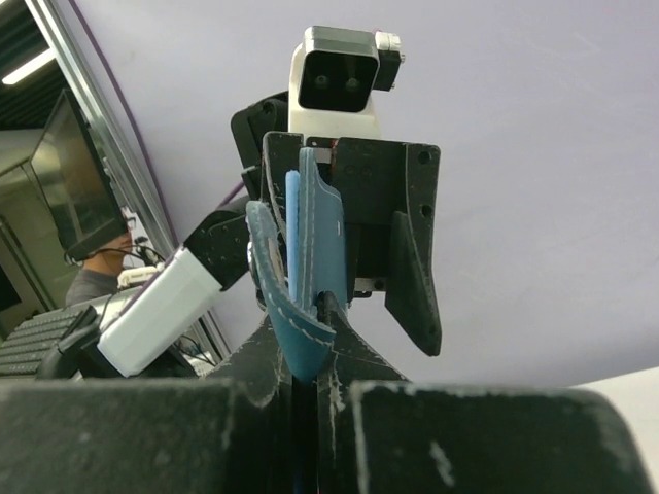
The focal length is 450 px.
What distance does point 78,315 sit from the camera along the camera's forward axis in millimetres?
663

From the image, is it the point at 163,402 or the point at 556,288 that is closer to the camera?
the point at 163,402

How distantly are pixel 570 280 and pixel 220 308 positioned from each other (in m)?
0.570

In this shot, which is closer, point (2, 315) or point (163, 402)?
point (163, 402)

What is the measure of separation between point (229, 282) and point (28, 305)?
5258 millimetres

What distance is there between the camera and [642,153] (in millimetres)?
606

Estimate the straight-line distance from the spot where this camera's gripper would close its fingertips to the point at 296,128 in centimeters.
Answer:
15.6

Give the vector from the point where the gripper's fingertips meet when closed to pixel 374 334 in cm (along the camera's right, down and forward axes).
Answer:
(8.3, 13.2, 61.1)

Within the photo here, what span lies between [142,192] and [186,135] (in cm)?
12.3

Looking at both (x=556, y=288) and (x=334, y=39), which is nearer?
(x=334, y=39)

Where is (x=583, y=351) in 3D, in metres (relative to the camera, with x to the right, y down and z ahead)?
(0.392, 0.162, 0.700)

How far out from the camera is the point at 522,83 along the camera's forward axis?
60.5 cm

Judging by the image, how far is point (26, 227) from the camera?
14.559ft

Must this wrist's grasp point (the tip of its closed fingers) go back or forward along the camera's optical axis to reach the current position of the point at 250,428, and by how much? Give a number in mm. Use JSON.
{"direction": "back", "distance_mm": 106}

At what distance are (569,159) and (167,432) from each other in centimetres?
69.7

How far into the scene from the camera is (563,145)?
2.035 ft

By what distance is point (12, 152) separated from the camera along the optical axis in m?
4.259

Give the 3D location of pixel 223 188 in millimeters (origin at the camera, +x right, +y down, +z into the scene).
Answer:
(-174, -96, 727)

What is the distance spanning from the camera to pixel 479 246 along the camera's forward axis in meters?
0.682

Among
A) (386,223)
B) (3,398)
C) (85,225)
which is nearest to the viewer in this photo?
(3,398)

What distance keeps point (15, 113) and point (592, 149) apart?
4.725 metres

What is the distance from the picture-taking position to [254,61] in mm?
656

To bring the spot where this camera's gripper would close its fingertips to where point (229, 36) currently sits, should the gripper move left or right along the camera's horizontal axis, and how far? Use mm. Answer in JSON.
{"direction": "left", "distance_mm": 141}

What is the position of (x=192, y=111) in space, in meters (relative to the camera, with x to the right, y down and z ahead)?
(-0.218, -0.215, 0.696)

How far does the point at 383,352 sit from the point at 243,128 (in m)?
0.528

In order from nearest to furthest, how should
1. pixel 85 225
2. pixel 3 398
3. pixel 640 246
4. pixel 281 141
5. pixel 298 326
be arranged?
pixel 3 398 → pixel 298 326 → pixel 281 141 → pixel 640 246 → pixel 85 225

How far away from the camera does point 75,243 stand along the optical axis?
0.746 meters
